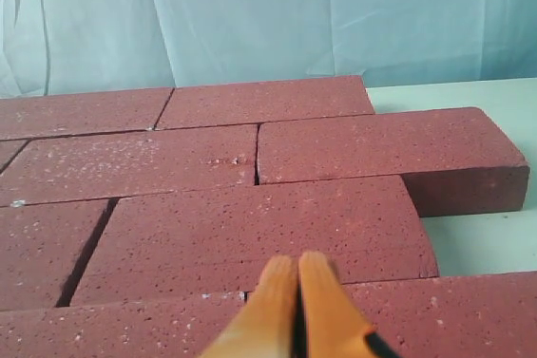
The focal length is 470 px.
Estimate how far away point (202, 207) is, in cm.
37.2
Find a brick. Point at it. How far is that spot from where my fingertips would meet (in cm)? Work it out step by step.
Where the fingertips would meet: pixel (301, 289), depth ≈ 12.0 cm
Brick: pixel (459, 165), depth ≈ 40.4 cm
Ahead = object depth - fingertip depth = 40.4 - 12.0 = 28.4 cm
Right of the fingertips ≈ 13.5 cm
Down from the fingertips ≈ -3.1 cm
Distance = √(ahead² + right² + down²) = √(28.4² + 13.5² + (-3.1)²) = 31.6 cm
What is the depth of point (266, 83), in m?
0.59
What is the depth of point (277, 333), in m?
0.08
